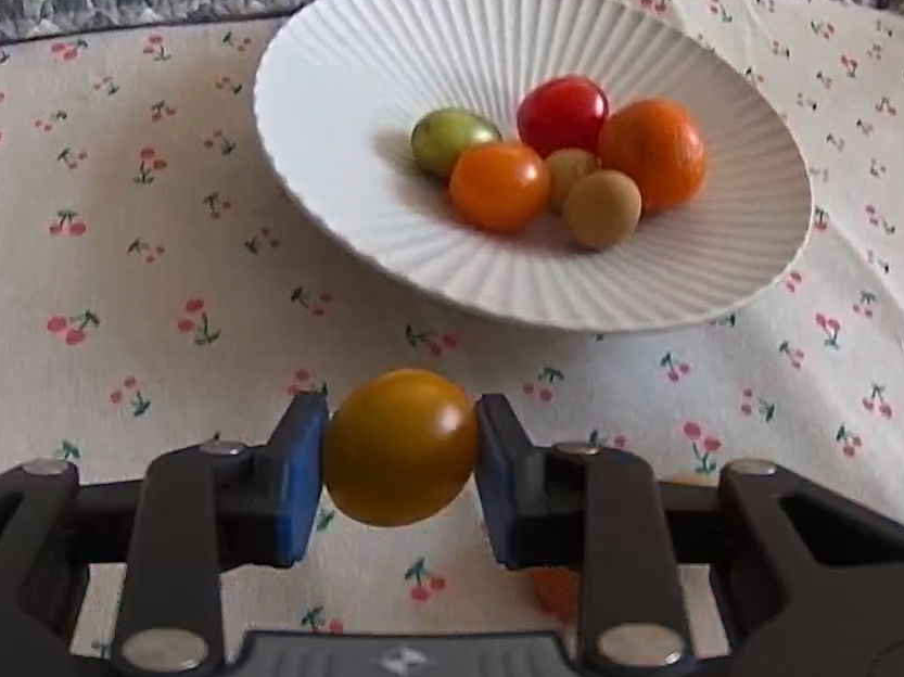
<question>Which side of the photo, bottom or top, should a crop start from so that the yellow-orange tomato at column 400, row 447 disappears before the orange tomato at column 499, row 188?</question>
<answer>Bottom</answer>
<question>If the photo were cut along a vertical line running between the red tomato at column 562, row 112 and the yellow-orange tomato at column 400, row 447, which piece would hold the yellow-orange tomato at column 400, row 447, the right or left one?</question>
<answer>Left</answer>
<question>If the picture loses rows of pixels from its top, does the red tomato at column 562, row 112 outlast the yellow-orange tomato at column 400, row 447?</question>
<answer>No</answer>
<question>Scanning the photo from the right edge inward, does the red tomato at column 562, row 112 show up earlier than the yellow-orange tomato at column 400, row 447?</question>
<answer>Yes</answer>
